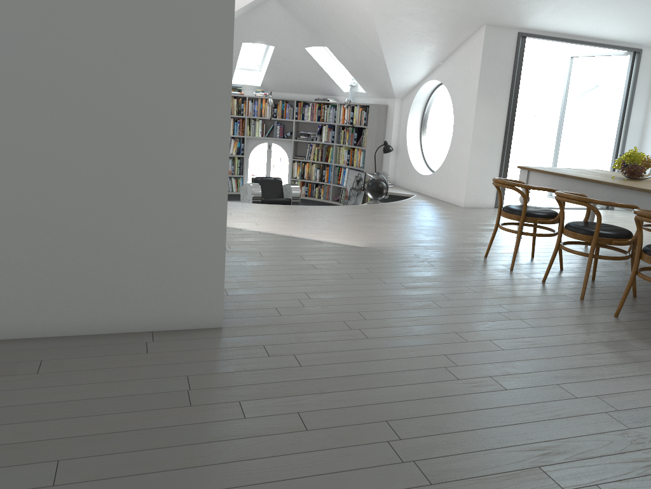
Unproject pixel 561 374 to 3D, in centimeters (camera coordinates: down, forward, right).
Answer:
(72, 278, 116)

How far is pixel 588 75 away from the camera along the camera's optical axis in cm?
3651

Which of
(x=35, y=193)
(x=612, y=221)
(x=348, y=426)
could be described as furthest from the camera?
(x=612, y=221)

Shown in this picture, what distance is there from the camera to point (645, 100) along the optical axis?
853 centimetres

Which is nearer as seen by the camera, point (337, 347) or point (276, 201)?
point (337, 347)

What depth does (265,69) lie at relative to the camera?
10658mm

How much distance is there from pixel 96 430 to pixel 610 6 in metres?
7.68

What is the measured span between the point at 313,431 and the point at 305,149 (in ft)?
31.3

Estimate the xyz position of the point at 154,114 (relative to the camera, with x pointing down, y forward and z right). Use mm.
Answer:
(-540, 2708, -823)

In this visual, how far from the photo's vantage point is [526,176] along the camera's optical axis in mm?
5380

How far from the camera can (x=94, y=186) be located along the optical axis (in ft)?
8.83

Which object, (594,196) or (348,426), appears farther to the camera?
(594,196)

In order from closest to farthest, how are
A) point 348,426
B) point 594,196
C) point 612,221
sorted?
point 348,426, point 594,196, point 612,221

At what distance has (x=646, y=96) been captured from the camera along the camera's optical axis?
8519 mm

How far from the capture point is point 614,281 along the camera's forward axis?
4593 mm

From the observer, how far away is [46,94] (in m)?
2.54

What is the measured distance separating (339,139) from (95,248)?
326 inches

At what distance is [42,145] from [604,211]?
811 centimetres

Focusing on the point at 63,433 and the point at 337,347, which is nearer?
the point at 63,433

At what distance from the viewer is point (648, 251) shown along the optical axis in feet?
11.6

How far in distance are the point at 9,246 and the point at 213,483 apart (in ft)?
5.16

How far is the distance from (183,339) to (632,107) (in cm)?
809

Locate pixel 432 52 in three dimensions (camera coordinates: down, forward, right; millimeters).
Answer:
(-2514, 8105, 1541)
